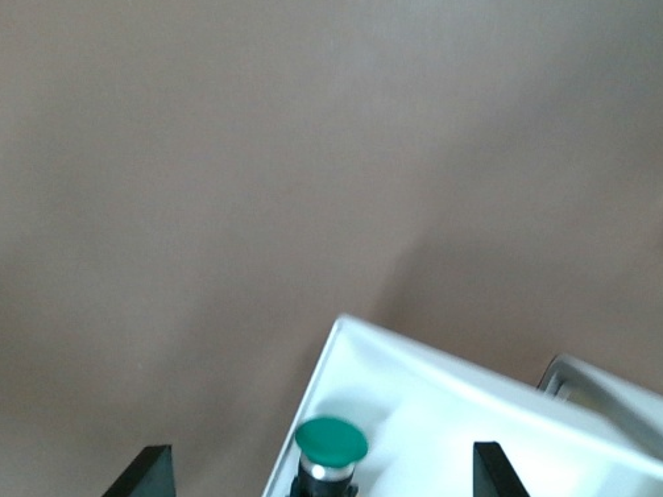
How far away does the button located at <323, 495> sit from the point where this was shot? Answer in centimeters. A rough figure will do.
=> ~25 centimeters
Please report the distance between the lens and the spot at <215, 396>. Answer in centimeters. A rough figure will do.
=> ~37 centimeters
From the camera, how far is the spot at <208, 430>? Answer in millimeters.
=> ~373 millimeters
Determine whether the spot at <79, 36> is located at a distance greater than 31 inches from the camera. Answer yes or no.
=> no
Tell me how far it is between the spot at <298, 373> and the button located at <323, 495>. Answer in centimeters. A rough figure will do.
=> ~12 centimeters
